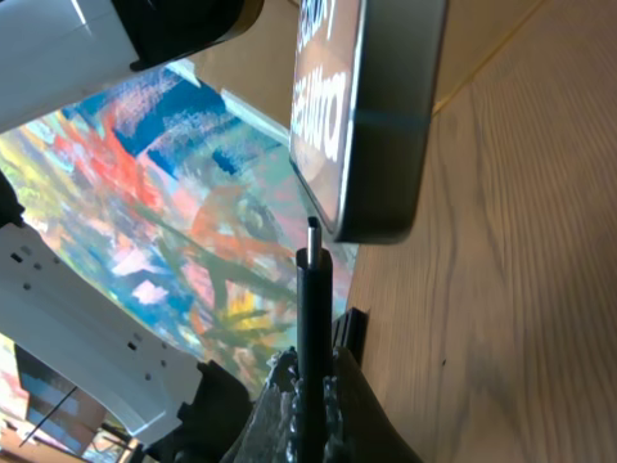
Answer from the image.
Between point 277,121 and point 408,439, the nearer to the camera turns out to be point 408,439.
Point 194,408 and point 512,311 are 10 in apart.
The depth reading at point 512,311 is 12 in.
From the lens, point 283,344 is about 50 in away.
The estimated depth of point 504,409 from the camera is 11 in.
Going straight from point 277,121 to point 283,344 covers 29 in.
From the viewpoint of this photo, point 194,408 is 13 in away.
